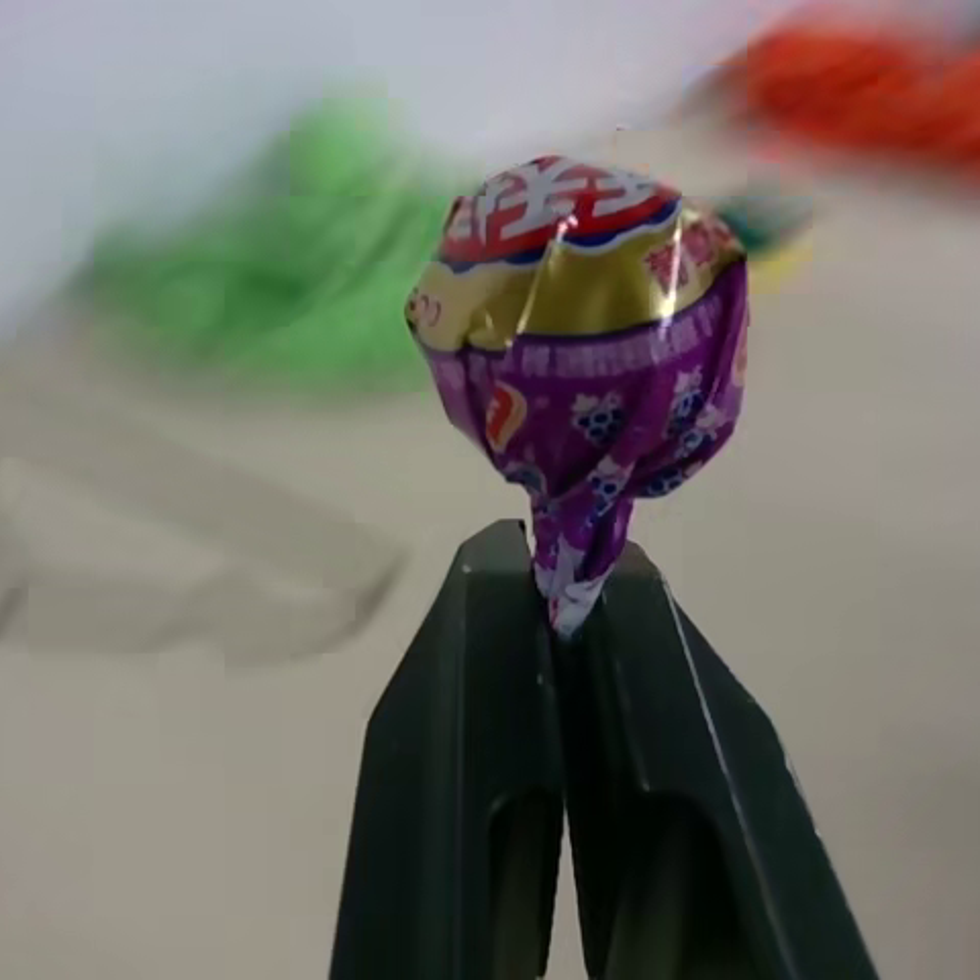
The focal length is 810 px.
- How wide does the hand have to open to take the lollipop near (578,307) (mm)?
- 27 mm
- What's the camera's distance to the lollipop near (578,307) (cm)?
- 6.6 cm
